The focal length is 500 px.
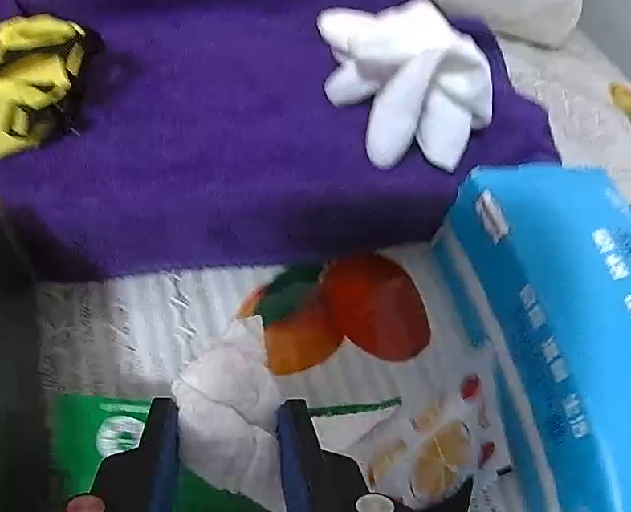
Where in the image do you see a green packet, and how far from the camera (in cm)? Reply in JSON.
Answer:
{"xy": [106, 436], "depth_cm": 12.9}

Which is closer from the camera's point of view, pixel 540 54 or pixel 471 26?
pixel 471 26

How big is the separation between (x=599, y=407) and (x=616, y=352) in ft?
0.07

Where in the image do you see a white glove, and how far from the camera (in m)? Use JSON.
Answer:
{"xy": [413, 85], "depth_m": 0.215}

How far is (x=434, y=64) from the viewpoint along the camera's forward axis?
0.20m

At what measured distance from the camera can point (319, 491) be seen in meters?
0.08

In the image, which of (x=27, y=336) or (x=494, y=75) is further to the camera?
(x=494, y=75)

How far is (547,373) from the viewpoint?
15.6 centimetres

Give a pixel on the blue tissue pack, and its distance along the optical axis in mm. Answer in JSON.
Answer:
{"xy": [588, 358], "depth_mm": 146}

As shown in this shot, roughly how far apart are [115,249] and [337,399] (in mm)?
102

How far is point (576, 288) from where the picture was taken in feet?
0.53

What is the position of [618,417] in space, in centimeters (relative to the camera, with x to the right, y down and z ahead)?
(10.3, 5.0, 13.5)

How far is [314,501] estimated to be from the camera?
0.262ft

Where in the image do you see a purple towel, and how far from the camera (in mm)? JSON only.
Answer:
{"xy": [220, 132], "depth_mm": 244}

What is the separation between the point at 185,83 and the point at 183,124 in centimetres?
3.6

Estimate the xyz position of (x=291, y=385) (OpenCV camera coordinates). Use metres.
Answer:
(-0.008, 0.049, 0.182)

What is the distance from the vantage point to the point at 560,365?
14.9cm

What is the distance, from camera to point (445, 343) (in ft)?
0.67

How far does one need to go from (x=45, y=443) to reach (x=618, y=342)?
0.20m

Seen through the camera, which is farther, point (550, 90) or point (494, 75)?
point (550, 90)

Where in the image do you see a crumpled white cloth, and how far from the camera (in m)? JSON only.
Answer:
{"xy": [230, 404], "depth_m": 0.118}

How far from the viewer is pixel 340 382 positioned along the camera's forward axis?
0.19 meters
